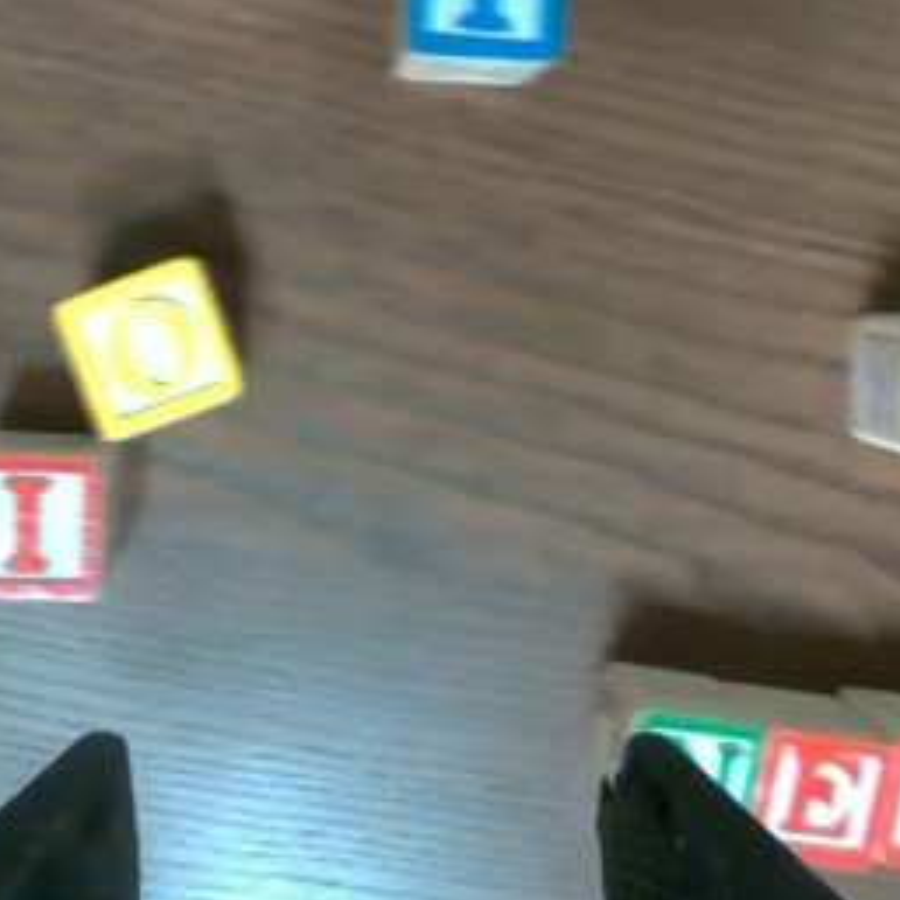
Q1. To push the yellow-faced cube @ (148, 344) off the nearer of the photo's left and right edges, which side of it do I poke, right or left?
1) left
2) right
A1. 2

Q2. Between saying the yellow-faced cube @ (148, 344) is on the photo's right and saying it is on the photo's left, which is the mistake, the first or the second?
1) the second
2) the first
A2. 2

